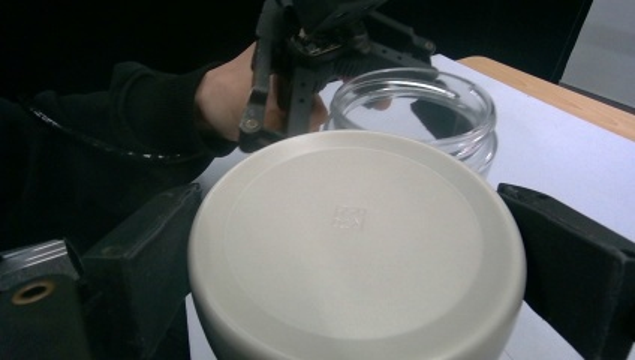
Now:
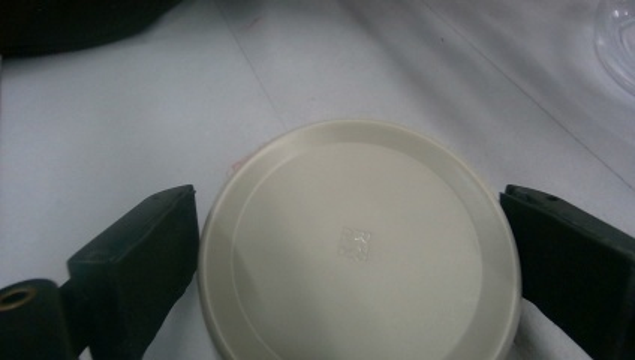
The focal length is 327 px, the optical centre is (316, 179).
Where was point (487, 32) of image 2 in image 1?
hidden
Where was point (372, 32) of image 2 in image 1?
hidden
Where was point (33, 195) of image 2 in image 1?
hidden
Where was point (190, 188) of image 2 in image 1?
on the gripper
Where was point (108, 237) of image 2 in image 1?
on the gripper
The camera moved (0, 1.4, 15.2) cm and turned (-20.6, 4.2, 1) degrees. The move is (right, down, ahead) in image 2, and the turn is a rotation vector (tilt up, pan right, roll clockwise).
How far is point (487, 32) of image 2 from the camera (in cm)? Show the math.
Same point in image 1: hidden, so can't triangulate
Estimated depth ≈ 14.9 cm
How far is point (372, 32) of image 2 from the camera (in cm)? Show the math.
Same point in image 1: hidden, so can't triangulate
Estimated depth ≈ 15.2 cm
